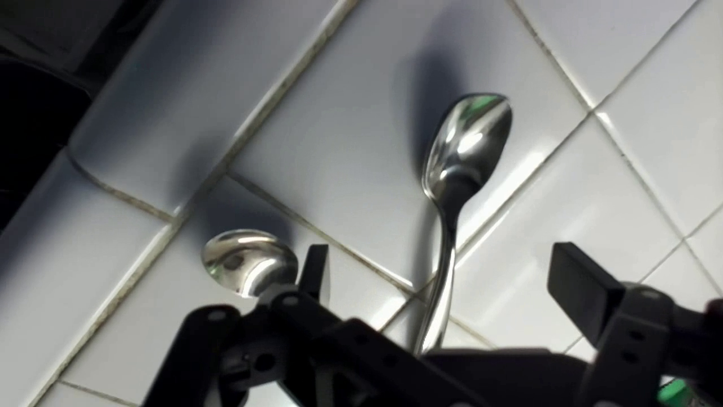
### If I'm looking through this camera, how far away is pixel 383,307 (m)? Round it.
Pixel 383,307 appears at a camera distance of 0.19 metres.

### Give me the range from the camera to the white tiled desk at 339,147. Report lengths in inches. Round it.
The white tiled desk at 339,147 is at a depth of 6 inches.

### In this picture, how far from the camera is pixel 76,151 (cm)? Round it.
From the viewpoint of this photo, pixel 76,151 is 13 centimetres away.

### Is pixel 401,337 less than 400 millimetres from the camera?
Yep.

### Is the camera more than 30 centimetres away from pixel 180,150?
Nope.

